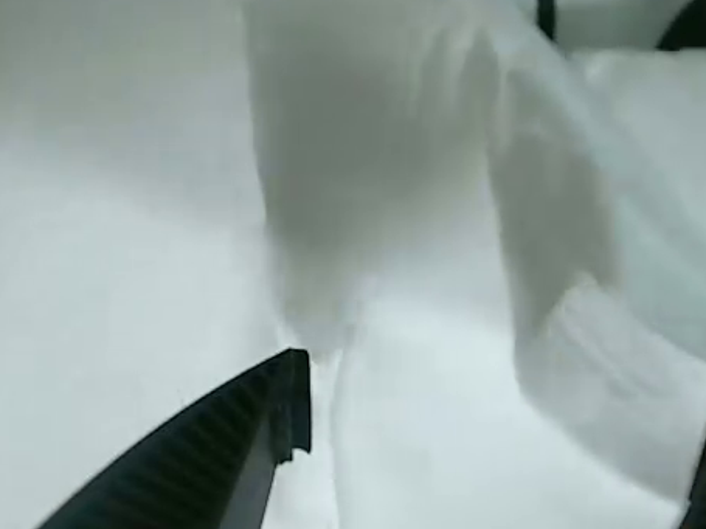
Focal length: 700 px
Operator: From this vantage point, how far off is the spot at [200, 106] (centimeters)? Answer in JSON.
Robot: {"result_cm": 13.2}
Operator: Estimate how far from the lens the spot at [62, 450] is. Answer in centimeters. Answer in JSON.
Robot: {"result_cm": 17.7}
Operator: is the spot at [370, 362] closer than 30 cm to the camera
Answer in JSON.
Robot: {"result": true}
Operator: Is the spot at [174, 404] further back in the scene than the spot at [196, 191]? Answer in JSON.
Robot: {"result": true}
Operator: Less than 29 cm from the camera: is that where the spot at [242, 73] is? Answer in JSON.
Robot: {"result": true}
Operator: Distance of the spot at [475, 259] from the lens (centimeters)? Answer in JSON.
Robot: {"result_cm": 13.9}
